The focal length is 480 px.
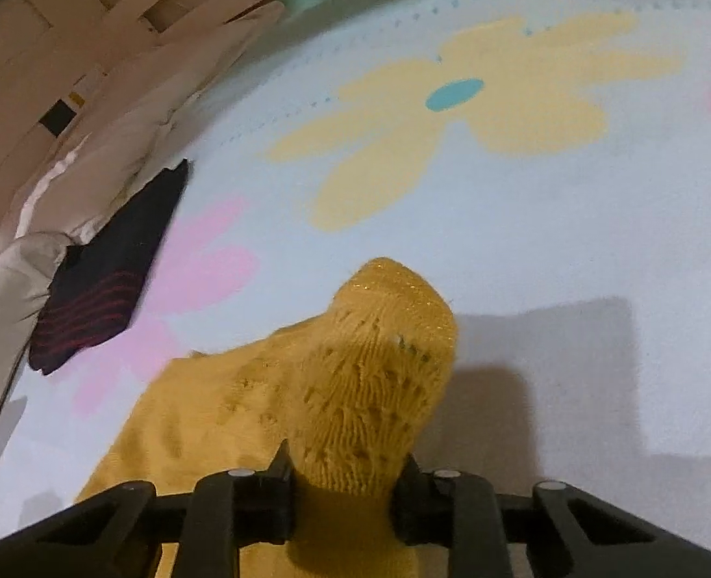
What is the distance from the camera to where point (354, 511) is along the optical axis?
10.8cm

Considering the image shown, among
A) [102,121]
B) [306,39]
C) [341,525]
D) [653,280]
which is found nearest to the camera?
[341,525]

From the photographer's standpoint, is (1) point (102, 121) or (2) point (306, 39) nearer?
(2) point (306, 39)

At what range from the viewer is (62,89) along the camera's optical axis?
33.90 inches

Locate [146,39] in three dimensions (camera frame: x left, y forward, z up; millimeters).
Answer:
(480, 963, 602)

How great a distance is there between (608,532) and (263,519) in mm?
69

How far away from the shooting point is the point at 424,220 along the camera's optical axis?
0.912 feet

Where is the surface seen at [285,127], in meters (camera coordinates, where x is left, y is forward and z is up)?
(0.070, 0.476, 0.166)

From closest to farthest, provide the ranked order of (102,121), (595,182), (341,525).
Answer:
(341,525) → (595,182) → (102,121)

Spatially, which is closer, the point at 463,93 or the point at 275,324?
the point at 275,324

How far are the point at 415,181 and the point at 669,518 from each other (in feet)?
0.787

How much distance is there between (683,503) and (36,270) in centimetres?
69.9

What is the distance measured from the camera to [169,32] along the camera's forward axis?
952mm

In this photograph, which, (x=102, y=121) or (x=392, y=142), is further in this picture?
(x=102, y=121)

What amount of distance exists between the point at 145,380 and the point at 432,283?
22.1 centimetres

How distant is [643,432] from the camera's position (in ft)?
0.473

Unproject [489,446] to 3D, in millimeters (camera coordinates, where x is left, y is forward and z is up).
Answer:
(-51, 173, -58)

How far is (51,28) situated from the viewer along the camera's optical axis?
2.741 ft

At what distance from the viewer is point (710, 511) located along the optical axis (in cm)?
11.4

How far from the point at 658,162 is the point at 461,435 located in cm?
17.3

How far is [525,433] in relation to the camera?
0.169 meters

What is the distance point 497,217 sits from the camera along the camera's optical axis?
0.248 m

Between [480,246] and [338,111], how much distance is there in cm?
25.4
